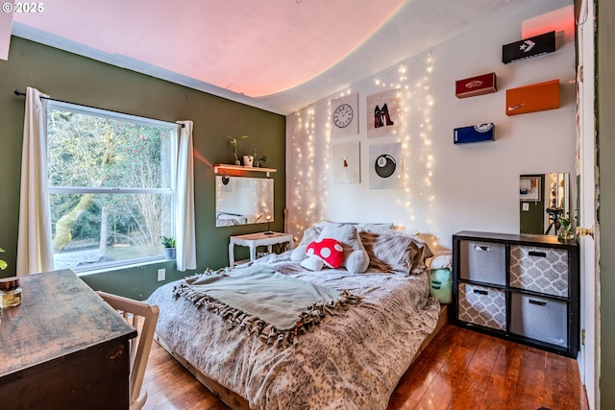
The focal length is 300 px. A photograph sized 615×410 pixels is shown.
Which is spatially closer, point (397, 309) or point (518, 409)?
point (518, 409)

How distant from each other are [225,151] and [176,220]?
1024 millimetres

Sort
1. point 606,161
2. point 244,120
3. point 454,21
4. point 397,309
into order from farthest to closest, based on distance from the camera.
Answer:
point 244,120 > point 454,21 > point 397,309 > point 606,161

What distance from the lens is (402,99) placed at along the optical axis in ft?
11.1

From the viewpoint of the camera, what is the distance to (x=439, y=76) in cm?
312

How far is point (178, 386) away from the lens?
1870 millimetres

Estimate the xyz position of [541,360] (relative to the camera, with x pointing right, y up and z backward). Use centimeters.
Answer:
(166, -111, -215)

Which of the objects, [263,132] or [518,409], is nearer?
[518,409]

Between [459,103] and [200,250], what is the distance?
10.4ft

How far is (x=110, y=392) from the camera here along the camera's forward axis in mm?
814

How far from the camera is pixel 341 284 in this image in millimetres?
2330

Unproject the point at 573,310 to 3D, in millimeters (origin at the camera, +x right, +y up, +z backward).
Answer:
(1903, -757, -2162)

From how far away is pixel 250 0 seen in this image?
6.97 feet

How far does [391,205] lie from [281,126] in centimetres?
203

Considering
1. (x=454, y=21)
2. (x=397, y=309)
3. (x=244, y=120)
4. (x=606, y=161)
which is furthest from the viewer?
(x=244, y=120)

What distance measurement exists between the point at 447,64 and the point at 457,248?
6.09 feet

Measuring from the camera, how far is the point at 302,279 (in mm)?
2355

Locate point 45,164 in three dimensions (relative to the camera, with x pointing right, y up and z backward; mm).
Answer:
(-2080, 321, -2398)

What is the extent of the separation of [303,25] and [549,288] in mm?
2834

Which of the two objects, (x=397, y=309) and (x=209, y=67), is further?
(x=209, y=67)

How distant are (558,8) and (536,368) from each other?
2.82 m

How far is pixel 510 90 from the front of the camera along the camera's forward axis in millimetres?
2656

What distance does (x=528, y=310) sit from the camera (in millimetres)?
2371
